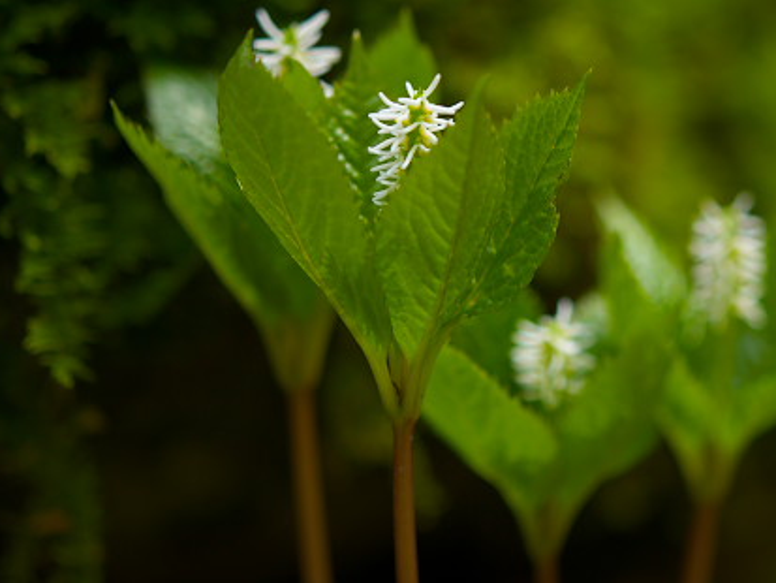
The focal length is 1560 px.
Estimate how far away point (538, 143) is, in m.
0.278
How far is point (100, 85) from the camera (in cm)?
39.0
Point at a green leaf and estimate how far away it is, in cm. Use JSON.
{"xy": [303, 198], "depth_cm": 27.7}
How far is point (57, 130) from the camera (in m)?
0.366
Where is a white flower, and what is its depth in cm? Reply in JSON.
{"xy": [729, 262], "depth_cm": 36.0}
